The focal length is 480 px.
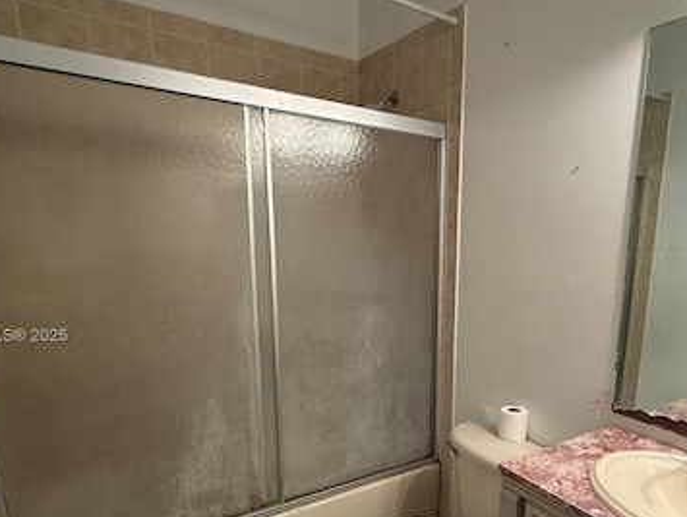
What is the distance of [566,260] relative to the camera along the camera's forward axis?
4.48 ft

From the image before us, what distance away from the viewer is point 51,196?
1440 millimetres

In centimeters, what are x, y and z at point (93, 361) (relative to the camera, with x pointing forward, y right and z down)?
(147, -67, 31)

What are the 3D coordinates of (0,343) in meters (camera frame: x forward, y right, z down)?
(1.38, -0.83, 0.24)

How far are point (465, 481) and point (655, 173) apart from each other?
1.13 meters

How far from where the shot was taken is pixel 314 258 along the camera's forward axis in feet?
5.73

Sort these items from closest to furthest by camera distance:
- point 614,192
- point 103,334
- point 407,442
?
point 614,192, point 103,334, point 407,442

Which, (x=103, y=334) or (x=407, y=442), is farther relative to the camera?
(x=407, y=442)

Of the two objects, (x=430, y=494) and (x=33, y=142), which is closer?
(x=33, y=142)

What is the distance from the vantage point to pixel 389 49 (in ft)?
7.29

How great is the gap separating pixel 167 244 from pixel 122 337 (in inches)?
11.6

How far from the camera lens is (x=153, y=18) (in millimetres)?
2138

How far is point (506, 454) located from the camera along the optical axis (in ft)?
4.58

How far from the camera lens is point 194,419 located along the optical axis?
158 centimetres

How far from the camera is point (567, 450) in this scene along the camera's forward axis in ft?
3.44

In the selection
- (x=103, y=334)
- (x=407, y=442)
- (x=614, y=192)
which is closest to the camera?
(x=614, y=192)

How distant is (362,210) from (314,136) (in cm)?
29

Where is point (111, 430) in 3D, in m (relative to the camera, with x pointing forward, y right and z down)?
(1.49, -0.65, 0.52)

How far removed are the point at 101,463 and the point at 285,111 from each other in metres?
1.20

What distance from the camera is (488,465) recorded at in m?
1.39

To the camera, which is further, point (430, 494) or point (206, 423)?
point (430, 494)

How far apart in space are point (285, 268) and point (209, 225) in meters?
0.26

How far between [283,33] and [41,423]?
5.81 feet
